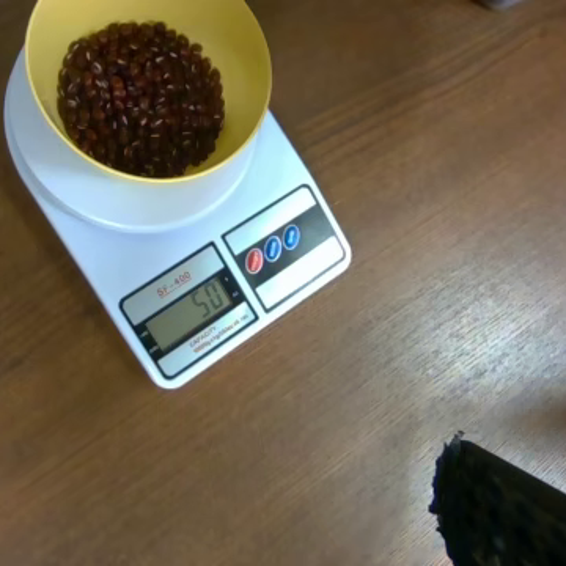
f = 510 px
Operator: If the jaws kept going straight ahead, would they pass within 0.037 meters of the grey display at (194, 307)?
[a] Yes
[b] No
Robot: [b] No
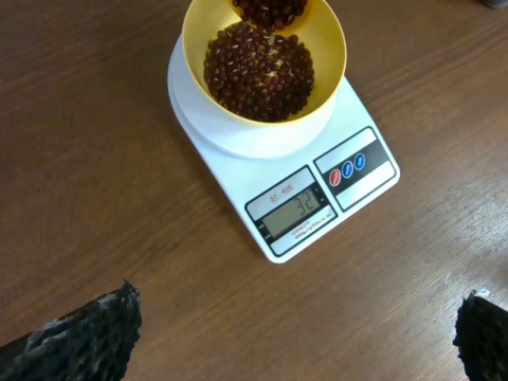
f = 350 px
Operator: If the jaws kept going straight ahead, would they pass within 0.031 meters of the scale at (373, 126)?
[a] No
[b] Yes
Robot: [a] No
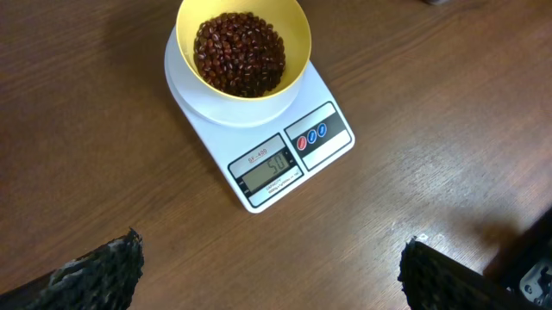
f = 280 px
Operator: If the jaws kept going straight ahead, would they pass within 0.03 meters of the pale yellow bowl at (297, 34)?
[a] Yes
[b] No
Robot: [b] No
